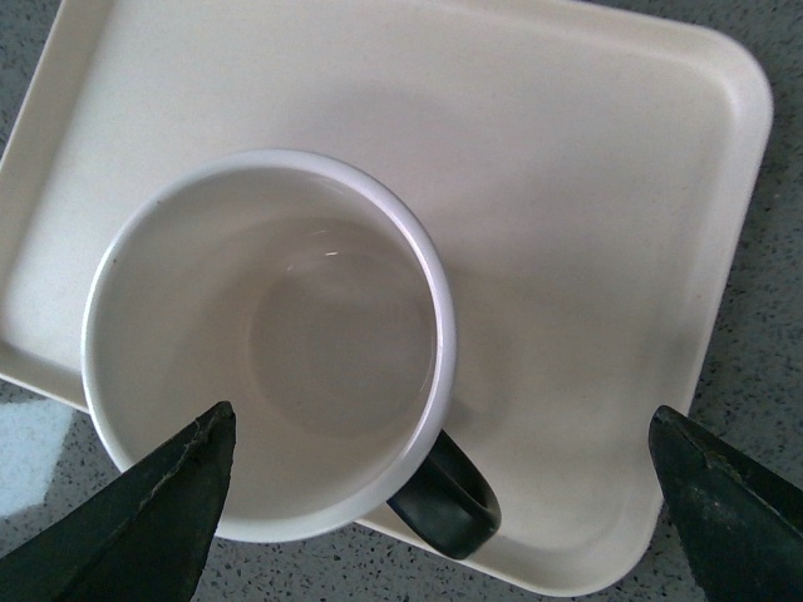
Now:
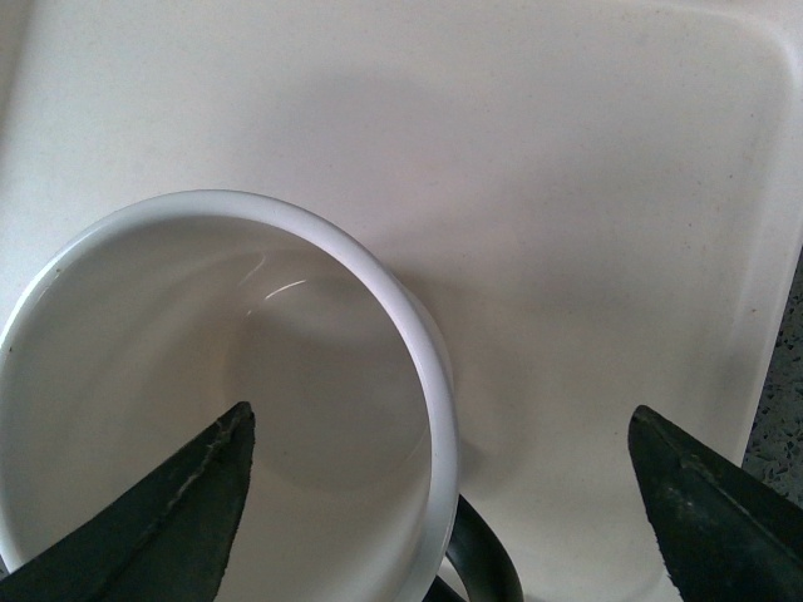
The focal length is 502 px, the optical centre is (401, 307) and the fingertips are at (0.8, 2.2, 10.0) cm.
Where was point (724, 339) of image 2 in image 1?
[675, 320]
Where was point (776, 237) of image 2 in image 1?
[717, 238]
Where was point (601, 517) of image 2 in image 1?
[569, 469]
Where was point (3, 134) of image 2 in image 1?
[72, 121]
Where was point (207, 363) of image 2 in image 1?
[239, 313]
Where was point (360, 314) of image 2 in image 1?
[372, 281]
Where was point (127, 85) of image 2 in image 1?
[184, 86]
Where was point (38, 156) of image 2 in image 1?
[101, 140]
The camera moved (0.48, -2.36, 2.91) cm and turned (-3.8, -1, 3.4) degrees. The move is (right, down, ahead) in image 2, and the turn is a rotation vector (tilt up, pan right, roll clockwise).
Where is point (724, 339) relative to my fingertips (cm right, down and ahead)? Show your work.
Match in image 1: (675, 320)
Lens distortion: small
Corrected for the turn = (675, 320) rotated by (3.8, 1, -3.4) degrees = (686, 270)
Disparity in y = 270 - 339 = -69 px
Pixels from centre = 270 - 307 = -37 px
Depth = (focal length * move down - pixels from centre * move ahead) / disparity = (502 * (-2.36) - (-37) * 2.91) / (-69) = (-1184.72 - (-107.67)) / (-69) = -1077.05 / (-69) = 15.6 cm
Right of the camera = (x - centre x) * depth / focal length = (724 - 401) * 15.6 / 502 = 10.0 cm
Down from the camera = (y - centre y) * depth / focal length = (339 - 307) * 15.6 / 502 = 1.0 cm
Offset = (right, down, depth) - fingertips = (10.0, 1.0, 15.6) - (0.8, 2.2, 10.0) = (9.2, -1.2, 5.6) cm
Between the fingers? no
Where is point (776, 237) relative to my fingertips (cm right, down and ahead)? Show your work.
Match in image 1: (717, 238)
Lens distortion: small
Corrected for the turn = (717, 238) rotated by (3.8, 1, -3.4) degrees = (728, 183)
Disparity in y = 183 - 237 = -54 px
Pixels from centre = 183 - 307 = -124 px
Depth = (focal length * move down - pixels from centre * move ahead) / disparity = (502 * (-2.36) - (-124) * 2.91) / (-54) = (-1184.72 - (-360.84)) / (-54) = -823.88 / (-54) = 15.3 cm
Right of the camera = (x - centre x) * depth / focal length = (776 - 401) * 15.3 / 502 = 11.4 cm
Down from the camera = (y - centre y) * depth / focal length = (237 - 307) * 15.3 / 502 = -2.1 cm
Offset = (right, down, depth) - fingertips = (11.4, -2.1, 15.3) - (0.8, 2.2, 10.0) = (10.6, -4.3, 5.3) cm
Between the fingers? no
